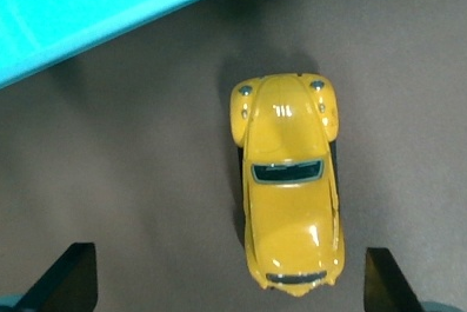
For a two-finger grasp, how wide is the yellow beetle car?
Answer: 4.0 centimetres.
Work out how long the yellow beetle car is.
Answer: 9.9 centimetres.
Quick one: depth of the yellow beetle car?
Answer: 19.5 centimetres.
